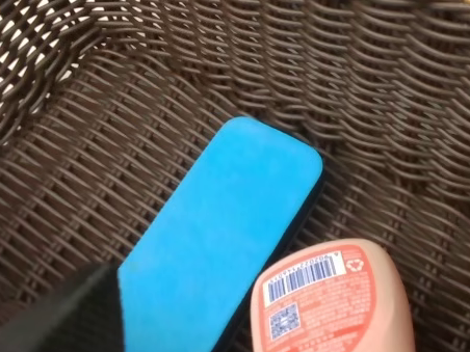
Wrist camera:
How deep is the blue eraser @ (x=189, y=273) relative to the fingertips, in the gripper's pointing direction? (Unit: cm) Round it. Along the gripper's pointing direction, the blue eraser @ (x=189, y=273) lies ahead of the fingertips by 12 centimeters.
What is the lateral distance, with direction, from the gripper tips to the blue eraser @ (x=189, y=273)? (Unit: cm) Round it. Taken left-right from the claw, the blue eraser @ (x=189, y=273) is located 5 centimeters left.
